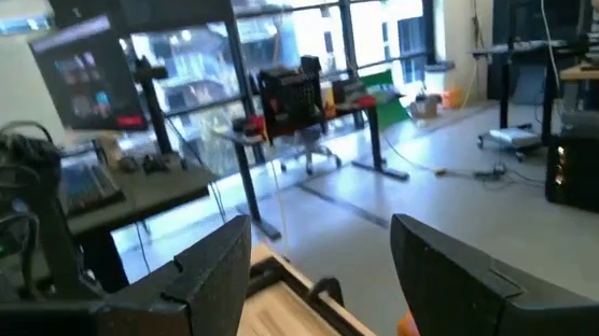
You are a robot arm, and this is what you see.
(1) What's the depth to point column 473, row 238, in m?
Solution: 2.260 m
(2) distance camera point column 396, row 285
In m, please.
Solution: 1.988 m
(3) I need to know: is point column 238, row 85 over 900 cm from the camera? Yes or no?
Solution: no
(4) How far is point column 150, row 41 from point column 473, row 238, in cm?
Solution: 337.5 cm
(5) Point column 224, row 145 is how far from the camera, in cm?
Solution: 400.5 cm
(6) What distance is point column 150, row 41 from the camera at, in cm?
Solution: 348.1 cm
